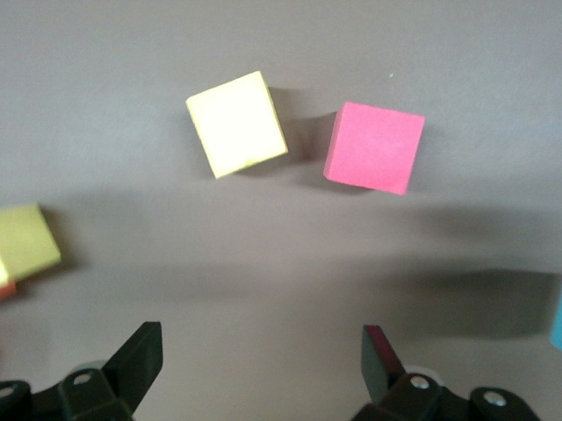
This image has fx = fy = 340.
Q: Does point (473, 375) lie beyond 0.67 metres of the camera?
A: no
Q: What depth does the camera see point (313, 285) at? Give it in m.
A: about 0.338 metres
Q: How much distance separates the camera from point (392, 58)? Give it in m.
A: about 0.300 metres
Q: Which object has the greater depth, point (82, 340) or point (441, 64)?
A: point (82, 340)
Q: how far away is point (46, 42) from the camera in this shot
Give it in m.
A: about 0.313 metres
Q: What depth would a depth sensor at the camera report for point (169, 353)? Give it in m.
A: about 0.359 metres
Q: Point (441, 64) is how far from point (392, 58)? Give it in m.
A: about 0.043 metres
